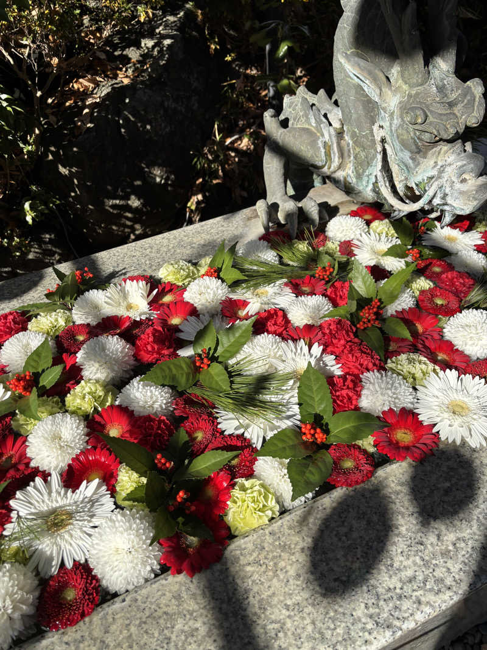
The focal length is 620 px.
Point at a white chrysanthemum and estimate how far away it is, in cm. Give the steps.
Pixel: (125, 551)
Opposite edges: (115, 591), (134, 508)
Apparent span = sqrt((134 - 115)^2 + (591 - 508)^2) = 85 px
Actual span ≈ 8.5 cm
Depth = focal length * actual span / apparent span = 620 * 8.5 / 85 = 62.0 cm
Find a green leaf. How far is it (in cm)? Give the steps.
Pixel: (285, 445)
Opposite edges: (255, 454), (310, 445)
Apparent span = sqrt((310 - 255)^2 + (454 - 445)^2) = 56 px
Actual span ≈ 6.3 cm
Depth = focal length * actual span / apparent span = 620 * 6.3 / 56 = 69.8 cm
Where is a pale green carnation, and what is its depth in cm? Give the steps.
Pixel: (411, 368)
Opposite edges: (387, 362), (437, 373)
Apparent span = sqrt((437 - 387)^2 + (373 - 362)^2) = 51 px
Actual span ≈ 6.5 cm
Depth = focal length * actual span / apparent span = 620 * 6.5 / 51 = 79.0 cm
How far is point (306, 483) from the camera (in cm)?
65.5
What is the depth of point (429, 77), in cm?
89.8
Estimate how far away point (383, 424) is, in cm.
71.0
